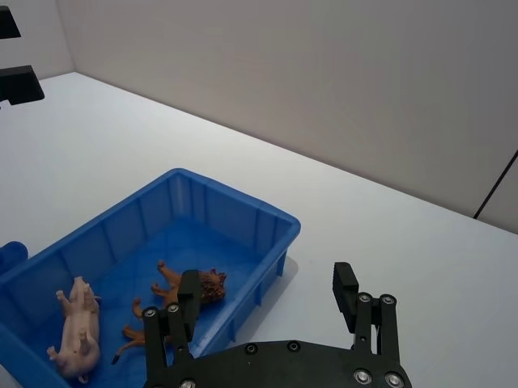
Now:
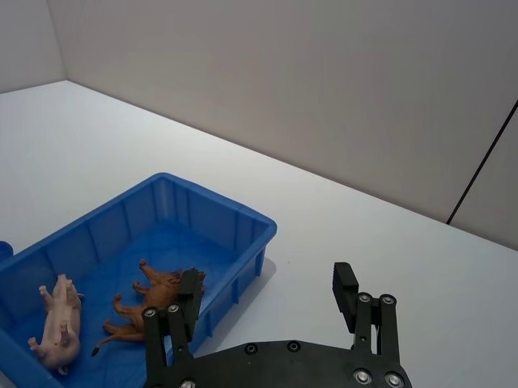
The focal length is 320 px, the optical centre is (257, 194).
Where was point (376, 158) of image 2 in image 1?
[400, 149]
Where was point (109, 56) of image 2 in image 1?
[118, 47]
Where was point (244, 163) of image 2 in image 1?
[259, 156]
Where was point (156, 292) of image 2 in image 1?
[175, 294]
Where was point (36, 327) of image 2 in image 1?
[54, 333]
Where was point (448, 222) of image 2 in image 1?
[476, 217]
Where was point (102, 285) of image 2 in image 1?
[119, 287]
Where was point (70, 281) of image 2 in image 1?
[87, 285]
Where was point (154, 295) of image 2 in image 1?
[174, 298]
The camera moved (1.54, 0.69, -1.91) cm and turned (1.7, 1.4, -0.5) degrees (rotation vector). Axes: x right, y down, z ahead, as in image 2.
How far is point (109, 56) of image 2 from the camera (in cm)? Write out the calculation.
In image 1: (118, 47)
Lens distortion: small
With the camera's turn undone = (118, 47) rotated by (-1.7, -1.4, 0.5) degrees = (112, 56)
Shift in x = 112 - 109 = 3 px, too small to triangulate
Estimated depth ~ 74.1 cm
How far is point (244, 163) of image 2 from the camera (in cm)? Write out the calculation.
In image 1: (259, 156)
Lens distortion: small
With the camera's turn undone = (259, 156) rotated by (-1.7, -1.4, 0.5) degrees = (251, 166)
Shift in x = 251 - 244 = 7 px, too small to triangulate
Estimated depth ~ 59.3 cm
